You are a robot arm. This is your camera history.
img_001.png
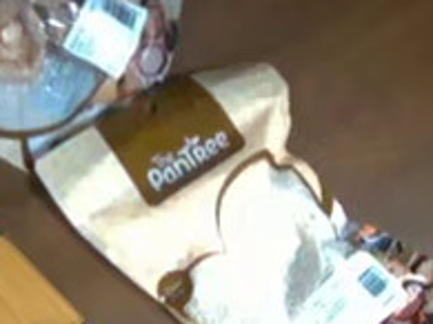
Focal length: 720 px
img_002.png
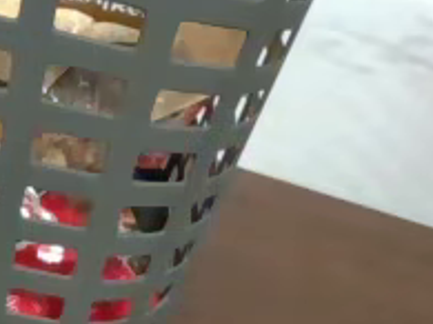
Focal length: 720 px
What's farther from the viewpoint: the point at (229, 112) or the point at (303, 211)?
The point at (303, 211) lies farther out.
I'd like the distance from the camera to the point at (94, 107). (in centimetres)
The depth is 22.9 centimeters.
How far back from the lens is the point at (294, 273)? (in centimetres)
Somewhere near 49.8 centimeters.
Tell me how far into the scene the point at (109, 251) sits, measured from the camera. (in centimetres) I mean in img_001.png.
It's about 43.0 centimeters away.
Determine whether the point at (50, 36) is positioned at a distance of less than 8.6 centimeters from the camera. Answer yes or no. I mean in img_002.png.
no
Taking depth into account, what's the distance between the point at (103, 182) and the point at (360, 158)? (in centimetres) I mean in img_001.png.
16.7 centimeters or so.
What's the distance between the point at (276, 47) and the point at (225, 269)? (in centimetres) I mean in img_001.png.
I'd say 15.5 centimeters.
